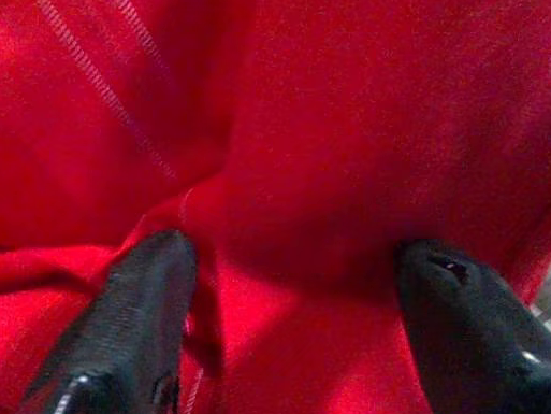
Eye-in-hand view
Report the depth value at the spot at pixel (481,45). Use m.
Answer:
0.079 metres from the camera.
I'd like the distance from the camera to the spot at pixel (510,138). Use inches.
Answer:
3.4 inches or so.
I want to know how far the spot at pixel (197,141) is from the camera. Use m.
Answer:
The spot at pixel (197,141) sits about 0.104 metres away.
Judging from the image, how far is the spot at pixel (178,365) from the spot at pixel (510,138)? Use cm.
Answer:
About 7.7 centimetres, straight-line.
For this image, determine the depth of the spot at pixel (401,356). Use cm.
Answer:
9.9 centimetres.
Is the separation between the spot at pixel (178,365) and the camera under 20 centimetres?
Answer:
yes
